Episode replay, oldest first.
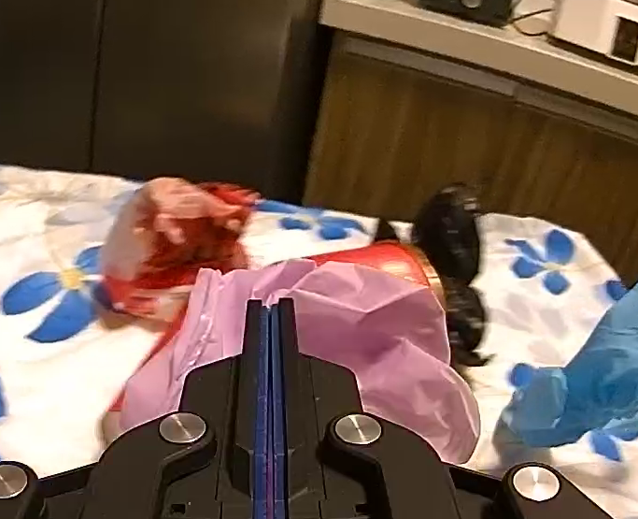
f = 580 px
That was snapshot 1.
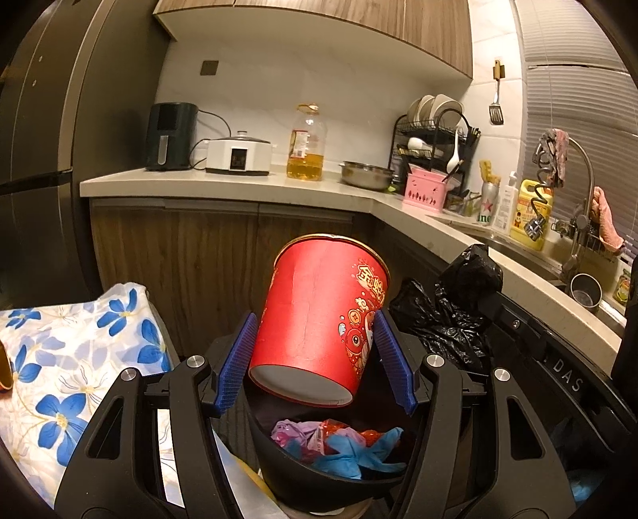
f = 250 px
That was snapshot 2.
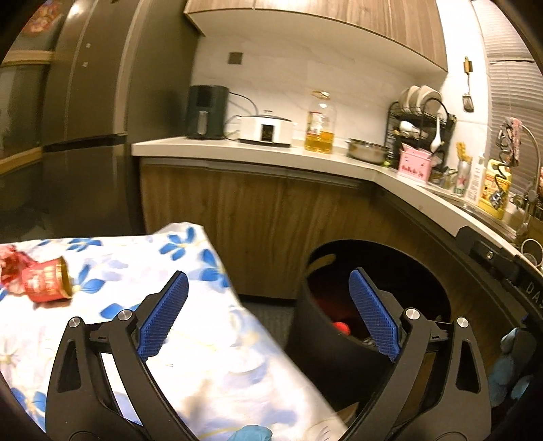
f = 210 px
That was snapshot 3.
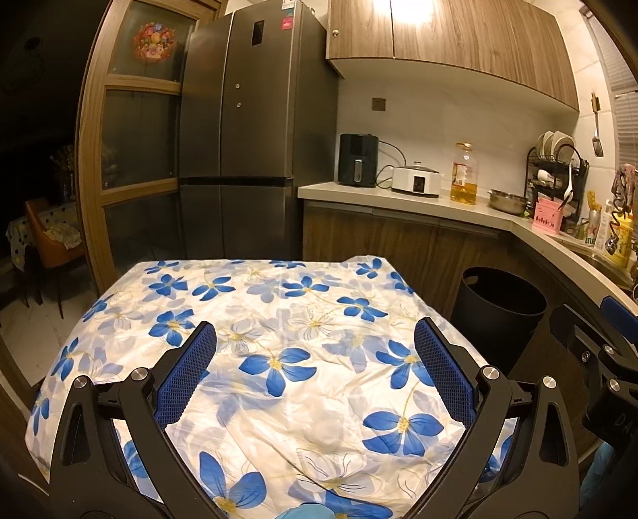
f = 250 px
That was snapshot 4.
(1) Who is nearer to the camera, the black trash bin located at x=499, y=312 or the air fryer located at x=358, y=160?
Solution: the black trash bin
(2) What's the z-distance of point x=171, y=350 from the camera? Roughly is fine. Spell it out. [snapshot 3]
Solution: one hundred seventy-seven millimetres
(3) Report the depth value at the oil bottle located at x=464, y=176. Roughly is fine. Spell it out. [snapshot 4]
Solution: one thousand eighty-seven millimetres
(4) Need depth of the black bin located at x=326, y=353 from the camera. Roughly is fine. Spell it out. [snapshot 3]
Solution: one hundred seventy-two millimetres
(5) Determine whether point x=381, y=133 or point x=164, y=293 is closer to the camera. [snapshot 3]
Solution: point x=164, y=293
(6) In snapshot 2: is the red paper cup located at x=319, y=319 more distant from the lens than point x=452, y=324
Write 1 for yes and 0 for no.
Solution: 0
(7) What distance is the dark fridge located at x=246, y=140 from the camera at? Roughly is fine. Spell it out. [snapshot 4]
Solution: nine hundred fifty-two millimetres
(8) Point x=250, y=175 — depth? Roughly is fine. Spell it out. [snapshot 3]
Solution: seven hundred forty-three millimetres
